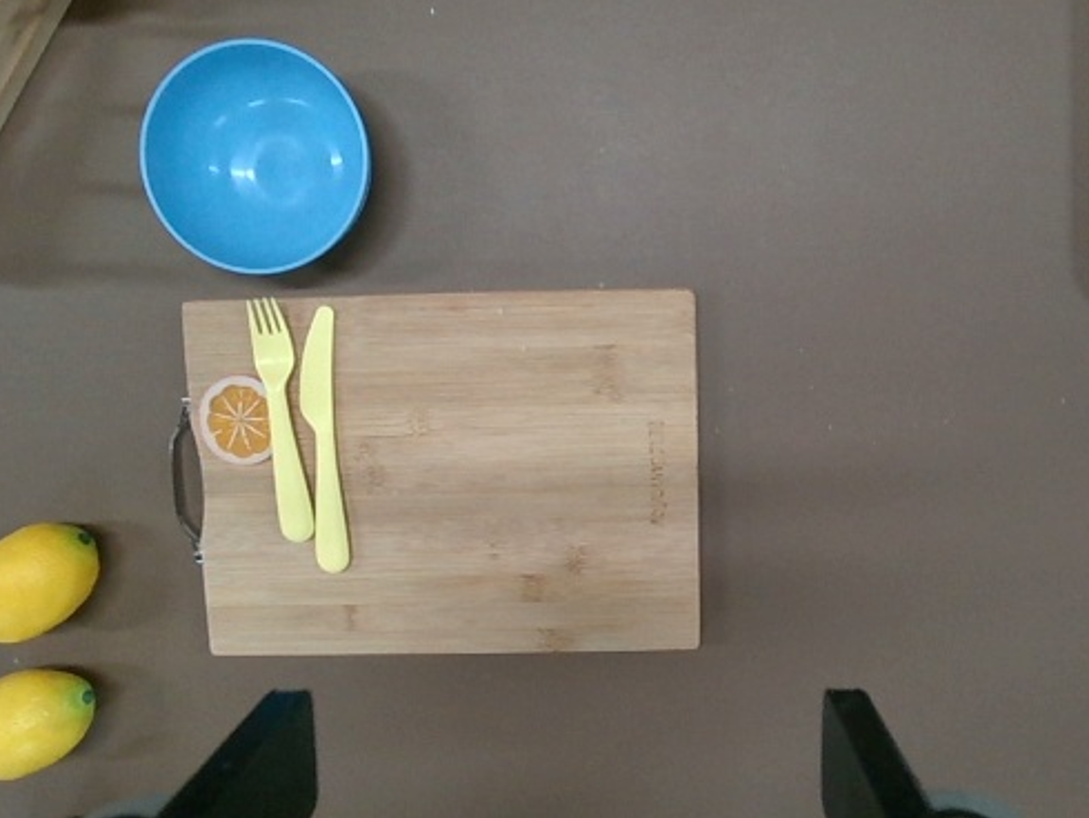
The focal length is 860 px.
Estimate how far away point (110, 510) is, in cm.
58.2
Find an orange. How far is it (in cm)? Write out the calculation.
Position in the image: (234, 430)
Edges: (233, 376), (233, 461)
Size in the image = 461 - 376 = 85 px
True size ≈ 5.5 cm
Depth = focal length × true size / size in the image = 860 × 5.5 / 85 = 55.6 cm
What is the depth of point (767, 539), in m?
0.577
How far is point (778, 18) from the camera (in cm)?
54.2
